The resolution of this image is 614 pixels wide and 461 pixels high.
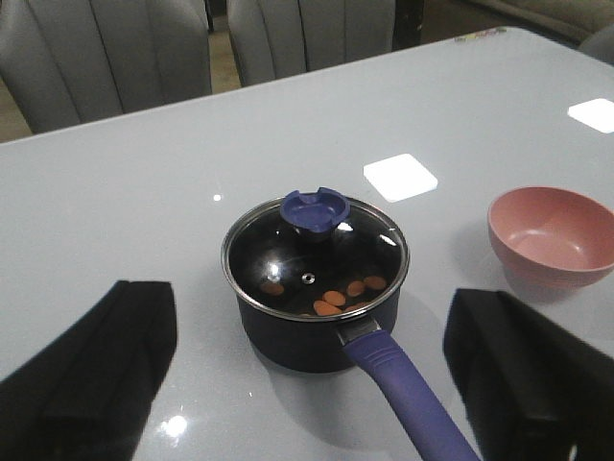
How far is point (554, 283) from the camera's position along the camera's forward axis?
1.510 ft

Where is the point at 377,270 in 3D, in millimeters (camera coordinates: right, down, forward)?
(60, 53, 405)

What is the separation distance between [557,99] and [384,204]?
425 mm

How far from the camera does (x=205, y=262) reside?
1.787ft

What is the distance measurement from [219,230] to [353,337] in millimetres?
272

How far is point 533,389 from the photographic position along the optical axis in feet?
0.249

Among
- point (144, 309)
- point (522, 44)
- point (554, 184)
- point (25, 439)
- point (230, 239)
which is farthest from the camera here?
point (522, 44)

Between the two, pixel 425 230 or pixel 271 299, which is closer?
pixel 271 299

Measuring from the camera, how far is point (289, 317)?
0.373 meters

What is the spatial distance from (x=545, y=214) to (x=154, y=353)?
0.544m

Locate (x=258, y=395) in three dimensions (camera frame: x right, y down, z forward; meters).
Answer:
(-0.044, 0.165, 0.419)

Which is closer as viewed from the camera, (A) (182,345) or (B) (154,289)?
(B) (154,289)

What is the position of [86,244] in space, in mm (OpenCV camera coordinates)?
(-271, 43, 582)

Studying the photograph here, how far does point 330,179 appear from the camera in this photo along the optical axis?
0.666 metres

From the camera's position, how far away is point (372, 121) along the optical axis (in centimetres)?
78.8

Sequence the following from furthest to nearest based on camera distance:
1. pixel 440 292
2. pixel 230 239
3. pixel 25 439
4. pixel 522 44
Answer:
1. pixel 522 44
2. pixel 440 292
3. pixel 230 239
4. pixel 25 439

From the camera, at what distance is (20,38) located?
105.9 centimetres

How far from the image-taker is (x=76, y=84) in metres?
1.201

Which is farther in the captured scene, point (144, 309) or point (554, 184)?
point (554, 184)

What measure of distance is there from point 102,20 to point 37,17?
14.5 centimetres

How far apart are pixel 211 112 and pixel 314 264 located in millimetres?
517

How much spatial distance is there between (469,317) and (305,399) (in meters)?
0.352

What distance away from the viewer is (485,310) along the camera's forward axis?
9.5 centimetres
